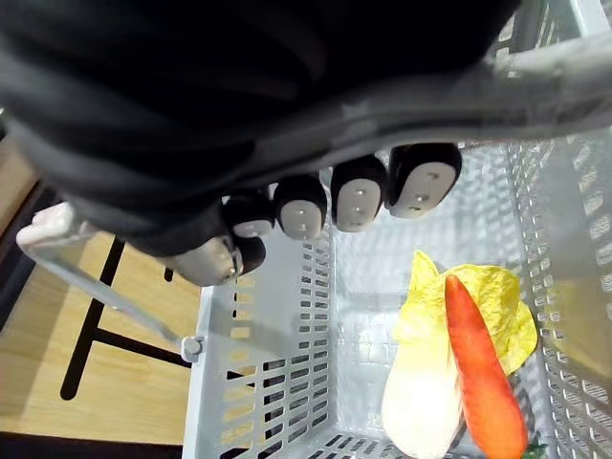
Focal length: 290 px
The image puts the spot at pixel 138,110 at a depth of 4.7 cm.
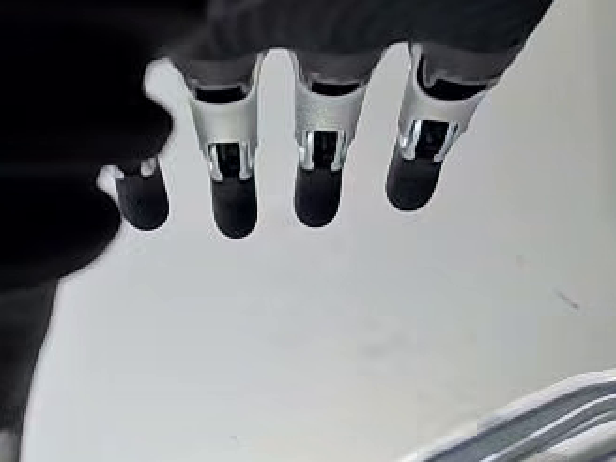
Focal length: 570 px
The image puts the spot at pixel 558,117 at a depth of 54.9 cm.
